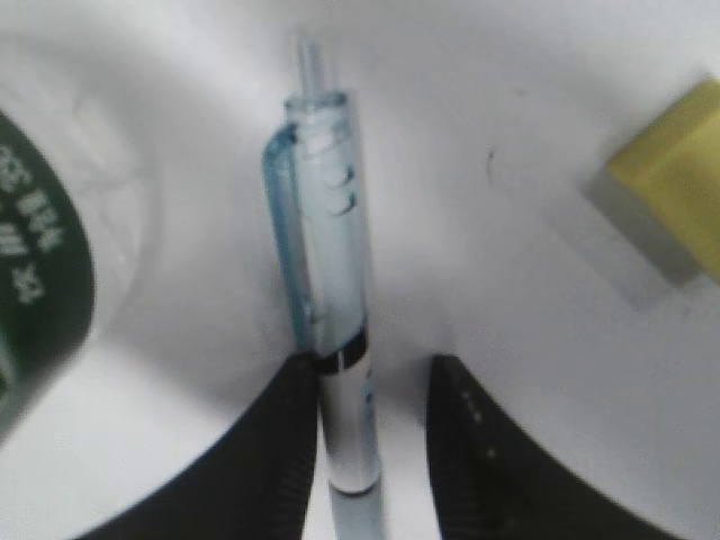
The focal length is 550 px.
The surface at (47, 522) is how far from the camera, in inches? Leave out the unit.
5.5

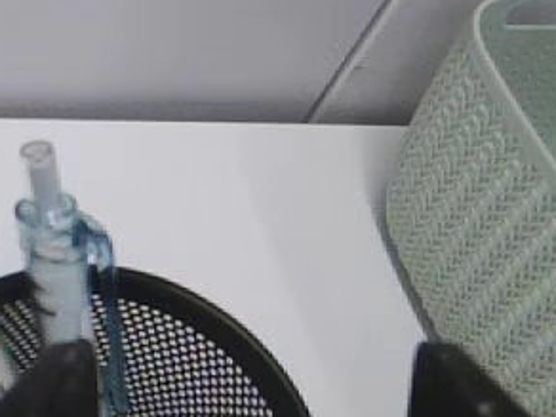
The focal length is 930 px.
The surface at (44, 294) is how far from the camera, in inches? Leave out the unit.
6.8

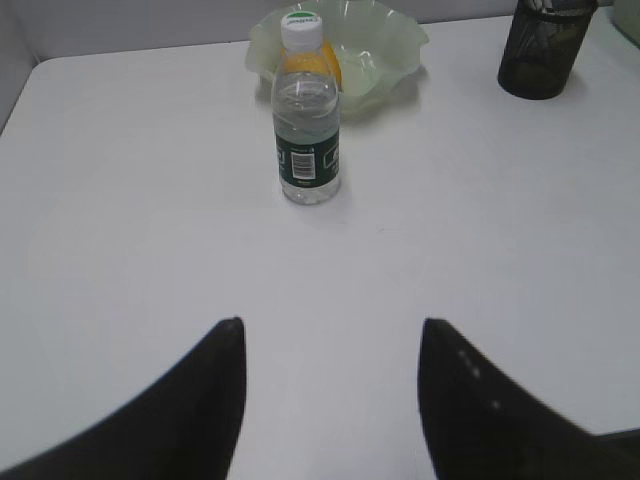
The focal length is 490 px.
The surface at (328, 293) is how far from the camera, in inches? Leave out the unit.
16.2

